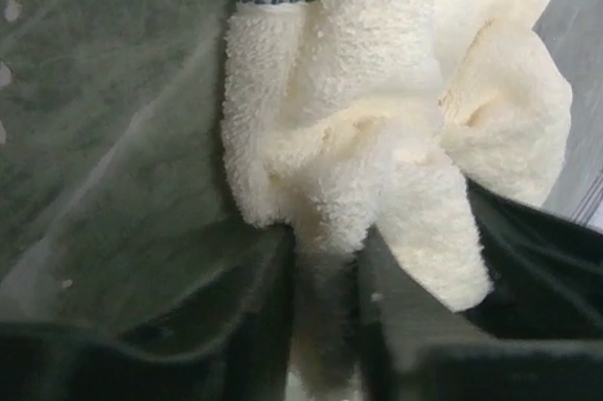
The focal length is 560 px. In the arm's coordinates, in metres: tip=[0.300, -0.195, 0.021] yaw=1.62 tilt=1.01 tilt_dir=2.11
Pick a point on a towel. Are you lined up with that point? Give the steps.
Towel: pixel (399, 92)
Going straight down, the gripper lands at: (274, 208)
Gap right in the picture ≈ 0.012 m
Gap up in the picture ≈ 0.038 m
Picture right, in the arm's axes = (cos(yaw), sin(yaw)) = (cos(1.62), sin(1.62)) = (-0.049, 0.999)
Picture up, in the arm's axes = (-sin(yaw), cos(yaw)) = (-0.999, -0.049)
Move = gap right × picture right + gap up × picture up = 0.012 × (-0.049, 0.999) + 0.038 × (-0.999, -0.049) = (-0.039, 0.010) m
Goal = tip + move = (0.300, -0.195) + (-0.039, 0.010) = (0.261, -0.185) m
Distance to move = √((-0.039)² + 0.010²) = 0.040 m
Lined up (within 0.02 m)? 0.040 ≥ 0.02, so no
